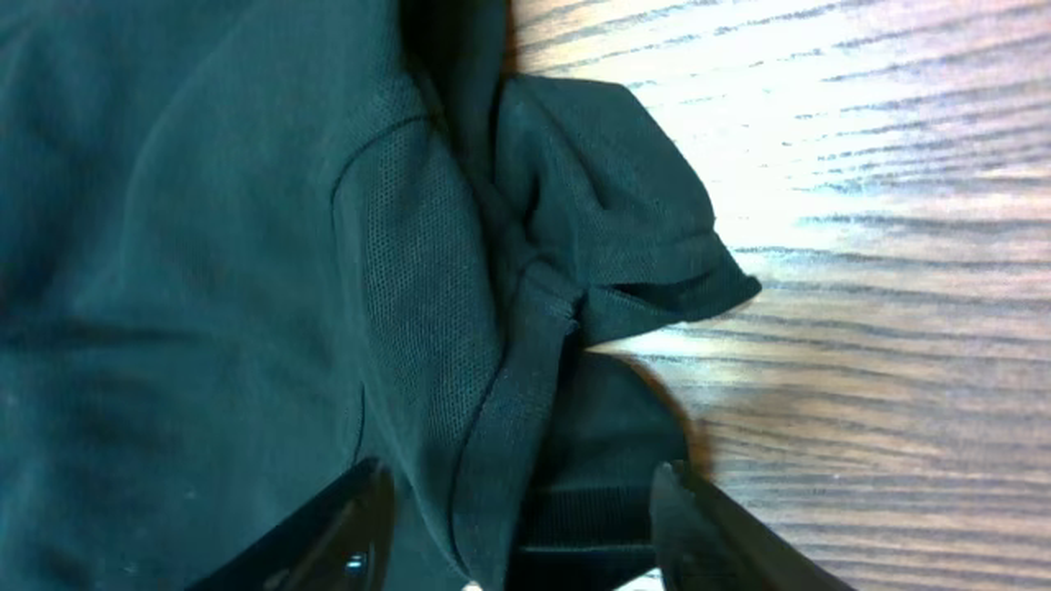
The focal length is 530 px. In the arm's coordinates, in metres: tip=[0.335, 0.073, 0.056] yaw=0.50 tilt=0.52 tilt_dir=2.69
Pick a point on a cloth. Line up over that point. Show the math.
Cloth: at (312, 297)
Where the gripper would land: (577, 425)
Offset right in the image ≈ -0.087 m
Offset up in the image ≈ 0.033 m
Image right, in the arm's axes = (cos(yaw), sin(yaw)) = (cos(0.50), sin(0.50)) = (0.878, 0.479)
Image up, in the arm's axes = (-sin(yaw), cos(yaw)) = (-0.479, 0.878)
Move = offset right × image right + offset up × image up = -0.087 × (0.878, 0.479) + 0.033 × (-0.479, 0.878) = (-0.092, -0.013) m
Goal = tip + move = (0.335, 0.073) + (-0.092, -0.013) = (0.243, 0.060) m
Distance to move = √((-0.092)² + (-0.013)²) = 0.093 m
Lined up before moving (within 0.02 m)? 0.093 ≥ 0.02, so no
